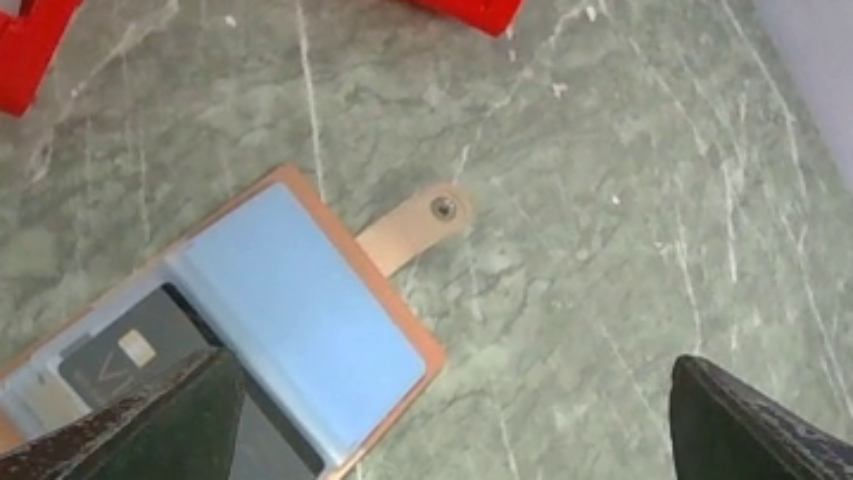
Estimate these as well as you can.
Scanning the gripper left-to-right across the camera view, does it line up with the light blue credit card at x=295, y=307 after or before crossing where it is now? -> before
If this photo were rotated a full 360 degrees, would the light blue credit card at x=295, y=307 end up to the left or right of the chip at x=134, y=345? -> right
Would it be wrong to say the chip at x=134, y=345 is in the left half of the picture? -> no
